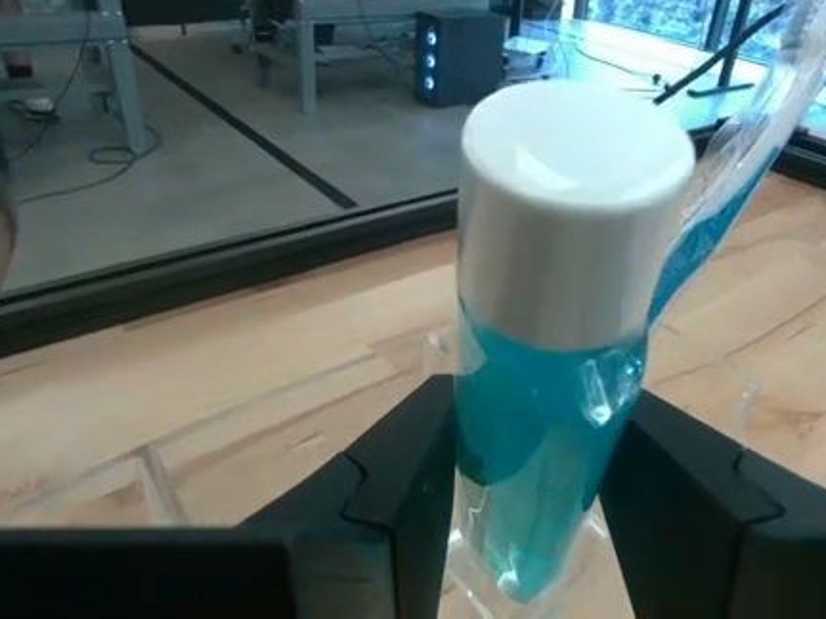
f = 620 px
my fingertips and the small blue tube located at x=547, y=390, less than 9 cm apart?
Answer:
Yes
